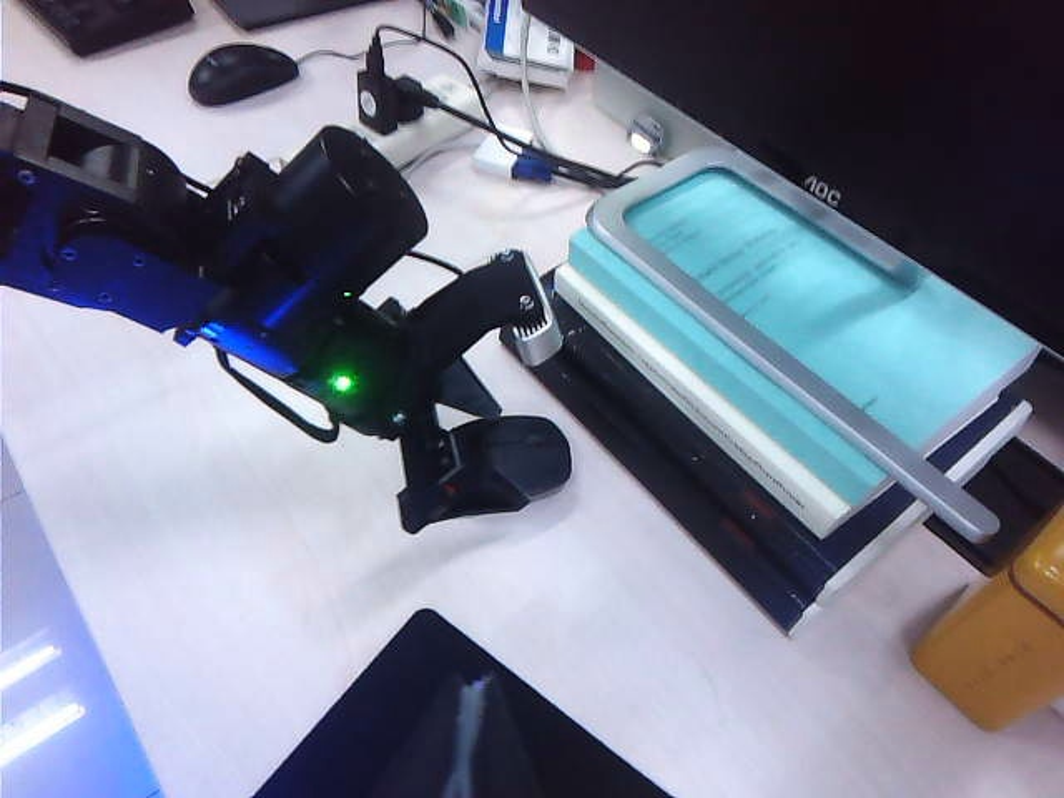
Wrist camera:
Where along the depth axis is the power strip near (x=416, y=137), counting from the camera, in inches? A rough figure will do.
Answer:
Approximately 27 in.
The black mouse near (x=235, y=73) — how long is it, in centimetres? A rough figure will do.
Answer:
around 10 cm
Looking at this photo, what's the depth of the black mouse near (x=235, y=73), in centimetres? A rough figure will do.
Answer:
The black mouse near (x=235, y=73) sits about 75 cm away.
